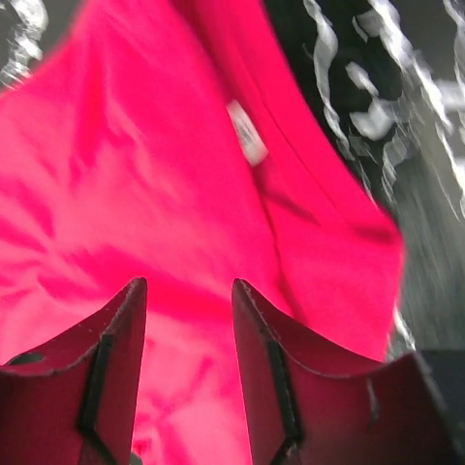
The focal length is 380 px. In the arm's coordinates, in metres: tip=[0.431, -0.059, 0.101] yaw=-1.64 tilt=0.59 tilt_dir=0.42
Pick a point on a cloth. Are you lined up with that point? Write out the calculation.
Cloth: at (102, 174)
Spot straight below the gripper: (232, 221)
Gap right in the picture ≈ -0.083 m
Gap up in the picture ≈ 0.024 m
Picture right, in the arm's axes = (cos(yaw), sin(yaw)) = (cos(-1.64), sin(-1.64)) = (-0.069, -0.998)
Picture up, in the arm's axes = (-sin(yaw), cos(yaw)) = (0.998, -0.069)
Move = gap right * picture right + gap up * picture up = -0.083 * (-0.069, -0.998) + 0.024 * (0.998, -0.069) = (0.030, 0.081) m
Target = tip + move = (0.431, -0.059) + (0.030, 0.081) = (0.461, 0.022) m
Length of the move = sqrt(0.030^2 + 0.081^2) = 0.086 m
Lined up (within 0.02 m)? 0.086 >= 0.02, so no
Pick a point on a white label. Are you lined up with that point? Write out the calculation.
White label: at (254, 149)
Spot straight below the gripper: (232, 221)
Gap right in the picture ≈ 0.011 m
Gap up in the picture ≈ 0.043 m
Picture right, in the arm's axes = (cos(yaw), sin(yaw)) = (cos(-1.64), sin(-1.64)) = (-0.069, -0.998)
Picture up, in the arm's axes = (-sin(yaw), cos(yaw)) = (0.998, -0.069)
Move = gap right * picture right + gap up * picture up = 0.011 * (-0.069, -0.998) + 0.043 * (0.998, -0.069) = (0.042, -0.014) m
Target = tip + move = (0.431, -0.059) + (0.042, -0.014) = (0.473, -0.073) m
Length of the move = sqrt(0.042^2 + (-0.014)^2) = 0.044 m
Lined up (within 0.02 m)? 0.044 >= 0.02, so no
